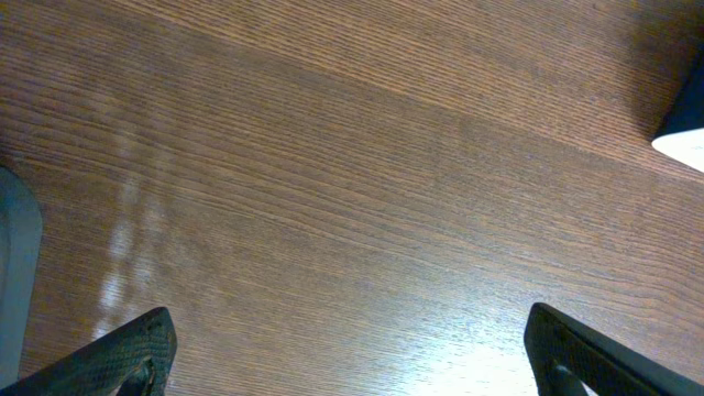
the spot at (603, 118) depth from viewpoint = 0.244 m
the spot at (515, 95) depth from viewpoint = 0.237 m
the spot at (471, 358) depth from viewpoint = 0.266 m
the spot at (417, 265) depth from viewpoint = 0.251 m
the spot at (684, 292) depth from viewpoint = 0.270 m
the spot at (190, 184) depth from viewpoint = 0.231 m
